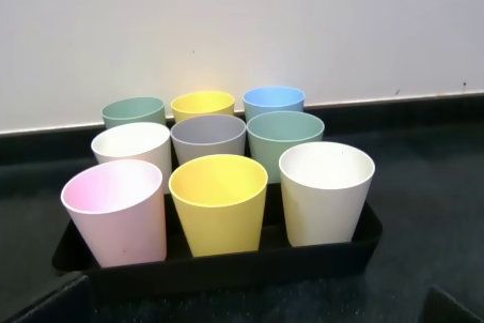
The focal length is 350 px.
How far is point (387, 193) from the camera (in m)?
0.385
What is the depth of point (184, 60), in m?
0.443
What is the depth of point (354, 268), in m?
0.287
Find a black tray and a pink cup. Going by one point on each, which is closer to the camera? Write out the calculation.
Black tray: pixel (223, 271), depth ≈ 26.9 cm
Pink cup: pixel (118, 214), depth ≈ 23.6 cm
Comparison: 23.6 < 26.9
Closer to the camera: pink cup
